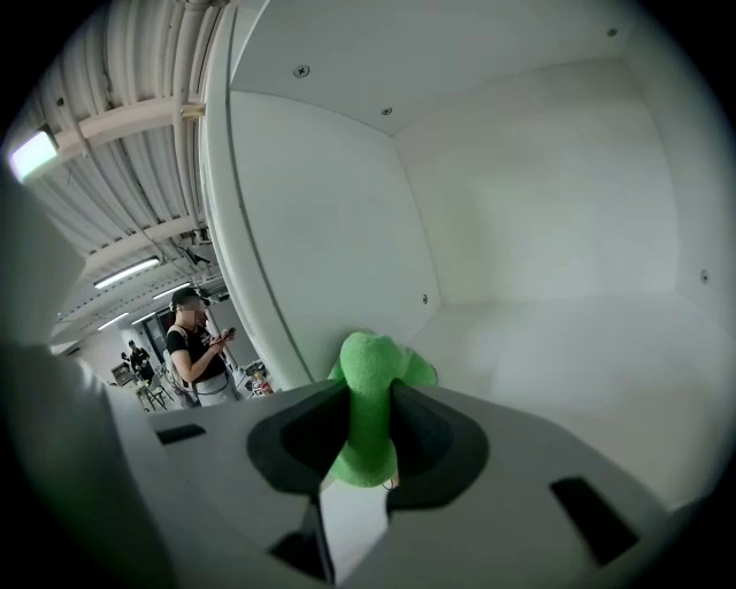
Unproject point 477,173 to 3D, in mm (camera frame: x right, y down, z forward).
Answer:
(145, -163, 185)

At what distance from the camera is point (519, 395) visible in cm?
9.7

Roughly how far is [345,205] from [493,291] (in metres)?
0.239

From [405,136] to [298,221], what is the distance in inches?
9.70

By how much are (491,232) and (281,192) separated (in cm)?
25.3

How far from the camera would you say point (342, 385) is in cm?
9.4

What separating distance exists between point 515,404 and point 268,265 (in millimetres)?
199

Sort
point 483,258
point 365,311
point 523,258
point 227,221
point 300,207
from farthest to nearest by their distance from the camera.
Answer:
1. point 483,258
2. point 523,258
3. point 365,311
4. point 300,207
5. point 227,221

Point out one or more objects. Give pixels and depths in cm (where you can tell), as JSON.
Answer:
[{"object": "green cloth", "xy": [372, 396], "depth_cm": 9.2}, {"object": "white shelf", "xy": [553, 357]}, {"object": "person", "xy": [197, 352]}]

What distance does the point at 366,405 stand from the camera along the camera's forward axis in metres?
0.091

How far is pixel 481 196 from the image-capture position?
195 mm

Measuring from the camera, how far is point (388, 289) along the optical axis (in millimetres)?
188

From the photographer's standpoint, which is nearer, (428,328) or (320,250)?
(320,250)

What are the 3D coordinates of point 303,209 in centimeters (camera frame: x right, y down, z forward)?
(-5.2, -6.5, 12.1)

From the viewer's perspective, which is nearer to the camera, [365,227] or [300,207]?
[300,207]

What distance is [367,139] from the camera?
0.184 m

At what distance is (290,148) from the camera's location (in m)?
0.112

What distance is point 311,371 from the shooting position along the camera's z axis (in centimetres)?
11.7
